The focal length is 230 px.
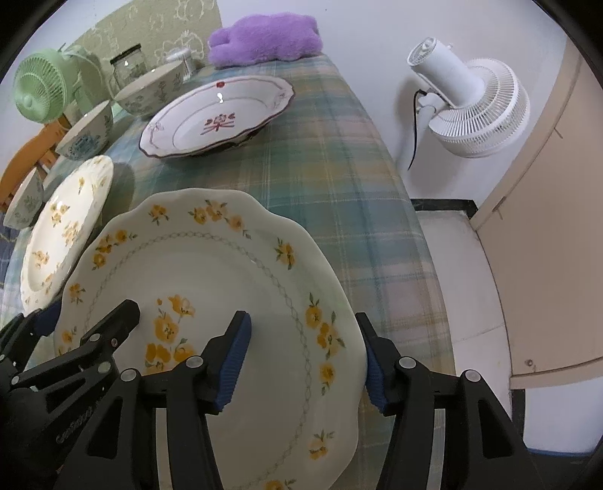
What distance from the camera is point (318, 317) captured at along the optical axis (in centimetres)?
10.2

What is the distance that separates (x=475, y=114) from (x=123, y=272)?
1.865ft

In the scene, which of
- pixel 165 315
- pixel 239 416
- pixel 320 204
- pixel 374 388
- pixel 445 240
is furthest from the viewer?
pixel 445 240

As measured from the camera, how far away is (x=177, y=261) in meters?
0.14

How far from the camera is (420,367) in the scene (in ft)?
0.23

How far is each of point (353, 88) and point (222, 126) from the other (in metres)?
0.46

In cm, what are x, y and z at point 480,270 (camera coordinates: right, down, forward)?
(85.9, 5.6, 85.8)

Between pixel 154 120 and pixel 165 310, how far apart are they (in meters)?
0.23

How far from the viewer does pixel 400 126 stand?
0.58 meters

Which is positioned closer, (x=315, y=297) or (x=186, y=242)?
(x=315, y=297)

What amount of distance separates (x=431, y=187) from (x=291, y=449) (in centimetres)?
104.2

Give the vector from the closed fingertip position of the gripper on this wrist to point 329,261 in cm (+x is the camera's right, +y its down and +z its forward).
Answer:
(1.7, -3.5, 1.4)

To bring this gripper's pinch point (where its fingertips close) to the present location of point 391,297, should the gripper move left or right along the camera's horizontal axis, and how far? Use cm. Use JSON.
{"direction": "right", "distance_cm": 5.4}

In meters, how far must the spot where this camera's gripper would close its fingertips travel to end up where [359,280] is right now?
0.04

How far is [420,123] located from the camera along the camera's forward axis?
1.327ft

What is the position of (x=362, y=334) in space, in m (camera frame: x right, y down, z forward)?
(0.028, 0.033, 0.096)

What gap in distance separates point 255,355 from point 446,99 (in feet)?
1.77

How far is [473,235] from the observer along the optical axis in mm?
937

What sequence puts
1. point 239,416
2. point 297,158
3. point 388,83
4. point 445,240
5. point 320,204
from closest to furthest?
point 239,416 < point 320,204 < point 297,158 < point 388,83 < point 445,240

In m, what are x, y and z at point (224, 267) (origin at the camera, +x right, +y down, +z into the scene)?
(-0.044, 0.006, 0.133)

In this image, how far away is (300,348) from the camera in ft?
0.35

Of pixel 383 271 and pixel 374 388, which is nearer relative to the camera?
pixel 374 388

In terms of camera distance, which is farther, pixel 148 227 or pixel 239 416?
pixel 148 227

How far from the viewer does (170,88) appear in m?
0.23

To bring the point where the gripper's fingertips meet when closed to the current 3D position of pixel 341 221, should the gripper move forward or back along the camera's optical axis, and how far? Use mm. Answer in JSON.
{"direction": "forward", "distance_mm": 27}

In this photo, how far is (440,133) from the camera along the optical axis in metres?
0.38
